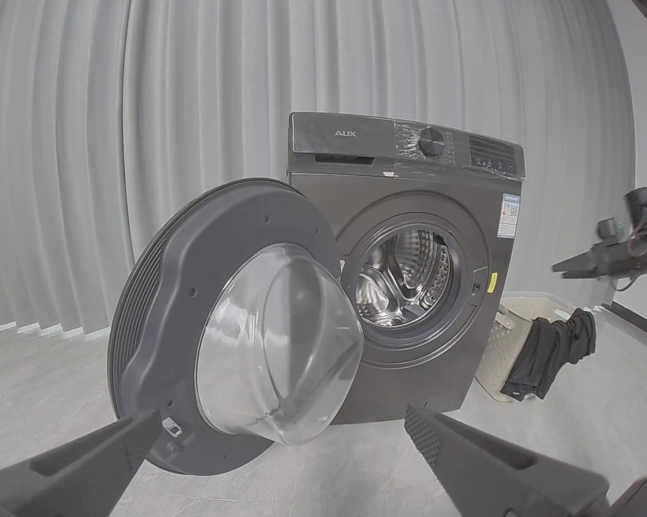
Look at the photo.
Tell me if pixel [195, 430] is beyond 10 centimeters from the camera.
yes
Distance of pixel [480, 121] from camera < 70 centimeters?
no
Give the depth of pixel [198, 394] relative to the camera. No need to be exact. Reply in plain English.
About 25 centimeters from the camera.
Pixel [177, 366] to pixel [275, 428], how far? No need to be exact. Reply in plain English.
Approximately 13 centimeters.
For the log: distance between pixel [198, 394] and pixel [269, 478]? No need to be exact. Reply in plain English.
That's roughly 50 centimeters.
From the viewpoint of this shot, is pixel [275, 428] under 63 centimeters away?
yes
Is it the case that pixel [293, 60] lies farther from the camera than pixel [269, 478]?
yes
